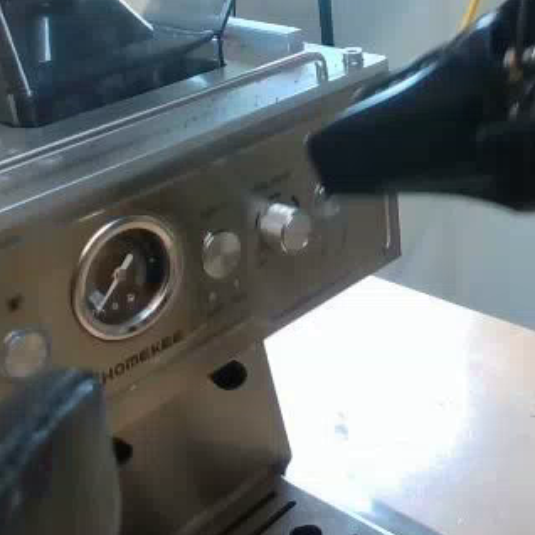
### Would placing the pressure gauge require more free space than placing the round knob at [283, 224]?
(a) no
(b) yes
b

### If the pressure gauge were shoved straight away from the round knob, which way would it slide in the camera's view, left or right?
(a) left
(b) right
a

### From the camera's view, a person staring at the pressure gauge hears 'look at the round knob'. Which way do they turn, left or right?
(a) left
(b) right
b

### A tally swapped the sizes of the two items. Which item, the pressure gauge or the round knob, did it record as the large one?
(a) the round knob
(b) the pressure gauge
a

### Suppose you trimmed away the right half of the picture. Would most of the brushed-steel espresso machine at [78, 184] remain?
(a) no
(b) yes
b

